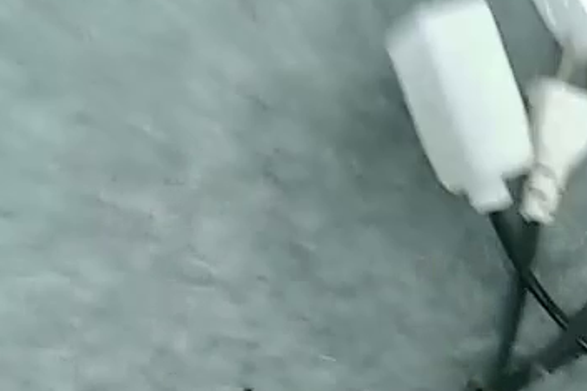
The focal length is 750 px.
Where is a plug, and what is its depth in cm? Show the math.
Pixel: (448, 55)
Endpoints: (415, 123), (517, 88)
Span in pixels = √((517 − 415)² + (123 − 88)²) = 108 px
True span ≈ 3.1 cm
Depth = focal length × true span / span in pixels = 750 × 3.1 / 108 = 21.5 cm
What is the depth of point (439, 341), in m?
0.227
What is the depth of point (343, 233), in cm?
22.9
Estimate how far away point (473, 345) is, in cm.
22.7
